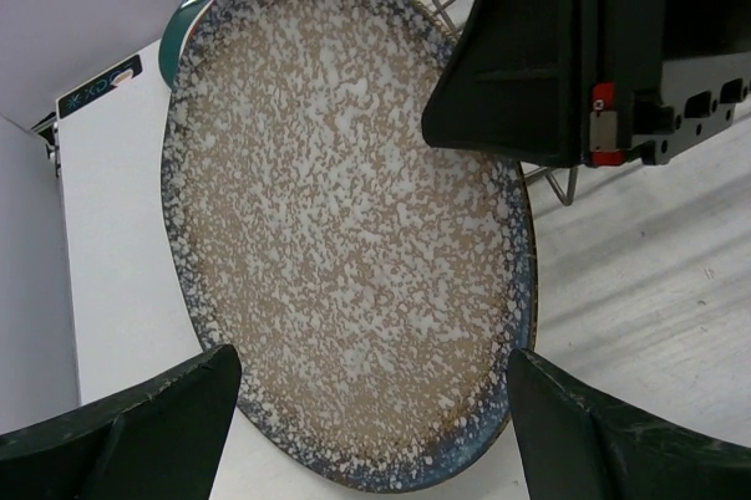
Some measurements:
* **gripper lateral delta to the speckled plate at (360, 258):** left: 0.9 cm
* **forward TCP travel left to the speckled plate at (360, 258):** 9.4 cm
